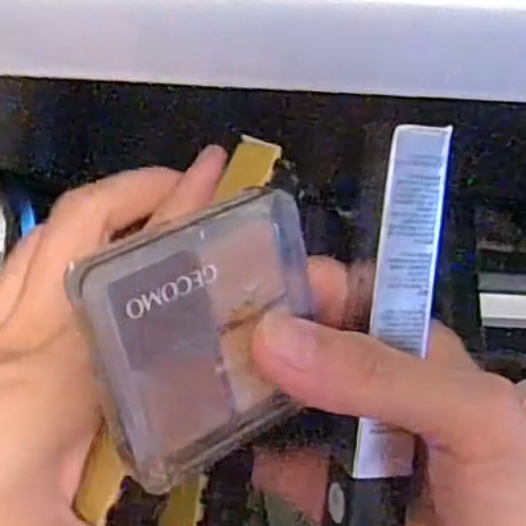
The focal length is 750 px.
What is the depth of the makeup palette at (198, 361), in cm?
18.7
